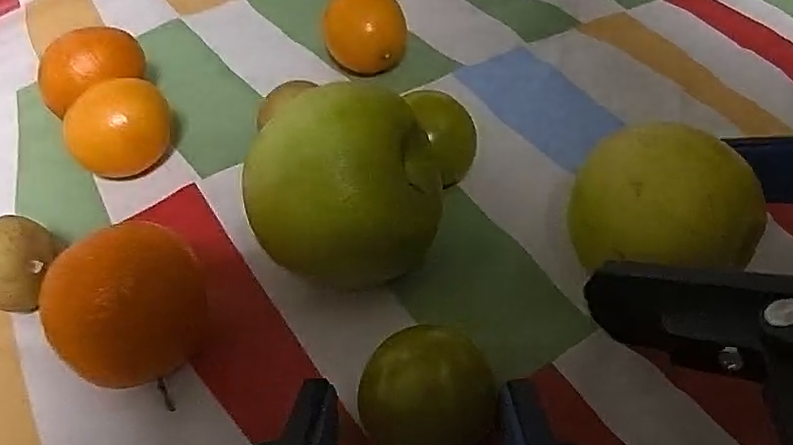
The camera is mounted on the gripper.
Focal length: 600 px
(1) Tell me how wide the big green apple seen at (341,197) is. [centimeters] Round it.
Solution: Approximately 5 centimeters
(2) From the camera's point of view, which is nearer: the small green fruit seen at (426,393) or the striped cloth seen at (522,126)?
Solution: The small green fruit
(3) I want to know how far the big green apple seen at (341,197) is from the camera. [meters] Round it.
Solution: Approximately 0.13 meters
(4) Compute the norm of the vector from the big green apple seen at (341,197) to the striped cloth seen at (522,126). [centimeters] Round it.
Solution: Approximately 9 centimeters
